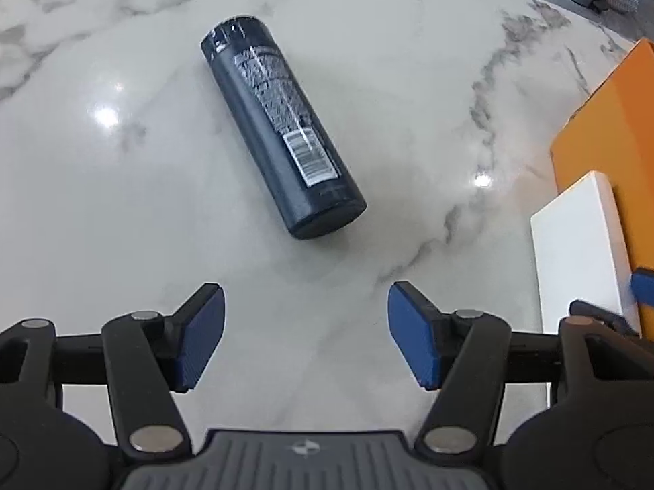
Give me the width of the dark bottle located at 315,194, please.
Best guess: 3.7 centimeters.
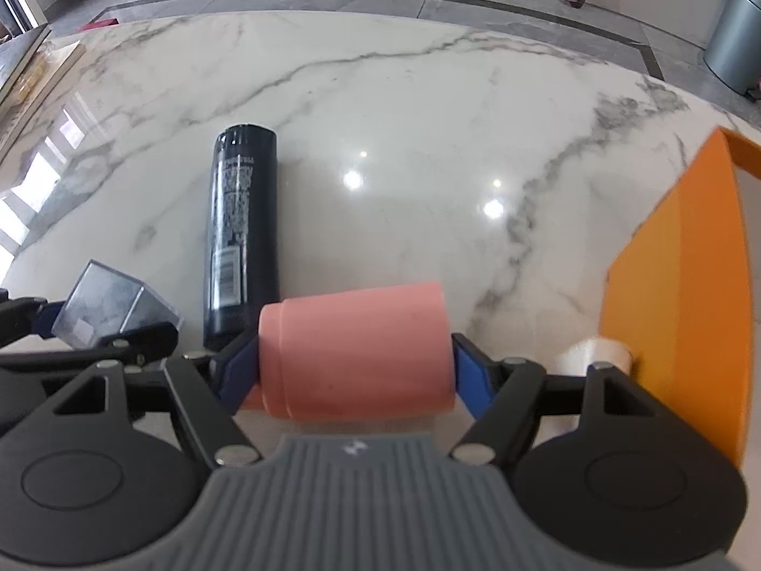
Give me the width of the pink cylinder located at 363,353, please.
Best guess: 4.6 centimeters.
